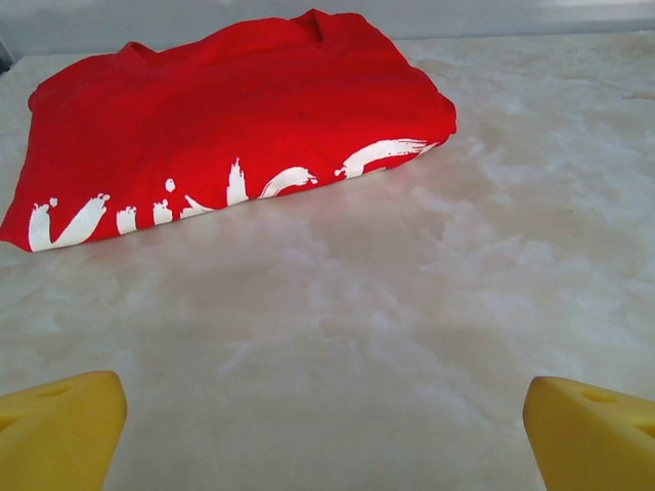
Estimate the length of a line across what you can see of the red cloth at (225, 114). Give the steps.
Physical span ≈ 22.8 cm
Edge pixels: (25, 163), (414, 68)
Span in pixels = √((414 - 25)² + (163 - 68)²) = 400 px
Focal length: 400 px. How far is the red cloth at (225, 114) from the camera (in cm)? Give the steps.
Distance from the camera = focal length · physical span / span in pixels = 400 · 22.8 / 400 = 22.8 cm
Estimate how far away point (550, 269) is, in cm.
19.3
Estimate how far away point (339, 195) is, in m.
0.231
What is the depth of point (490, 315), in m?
0.177
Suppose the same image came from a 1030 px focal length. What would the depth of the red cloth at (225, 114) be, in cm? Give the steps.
Distance from the camera = focal length · physical span / span in pixels = 1030 · 22.8 / 400 = 58.7 cm
